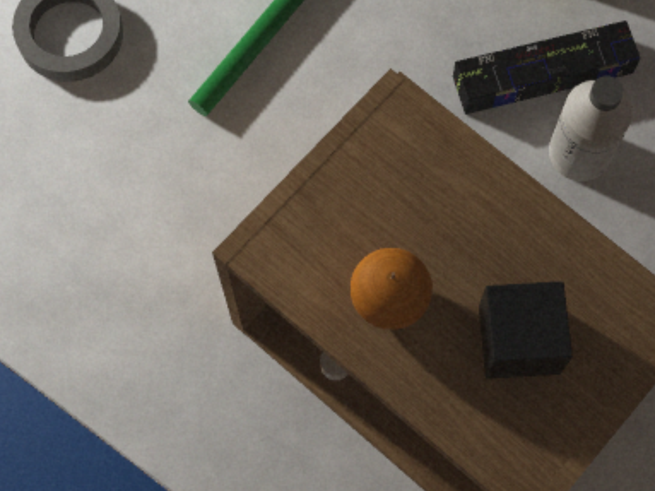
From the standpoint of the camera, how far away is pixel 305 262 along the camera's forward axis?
1.101 meters

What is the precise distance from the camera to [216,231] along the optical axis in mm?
1351

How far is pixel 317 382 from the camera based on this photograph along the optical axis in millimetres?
1285

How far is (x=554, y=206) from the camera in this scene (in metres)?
1.115

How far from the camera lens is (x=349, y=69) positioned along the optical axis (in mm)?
1407

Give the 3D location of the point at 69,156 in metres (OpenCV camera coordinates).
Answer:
(-0.264, -0.091, 1.378)

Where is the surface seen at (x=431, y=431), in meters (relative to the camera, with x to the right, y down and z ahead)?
(0.083, 0.148, 1.056)

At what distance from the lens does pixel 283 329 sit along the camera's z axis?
1302mm

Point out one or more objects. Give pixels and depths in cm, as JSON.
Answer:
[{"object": "box", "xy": [544, 67], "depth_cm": 136.5}, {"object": "block", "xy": [524, 329], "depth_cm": 101.9}, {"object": "bottle", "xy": [590, 129], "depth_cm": 126.0}]

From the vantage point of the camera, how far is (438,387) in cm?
106.7

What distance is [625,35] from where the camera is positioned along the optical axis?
137.6cm
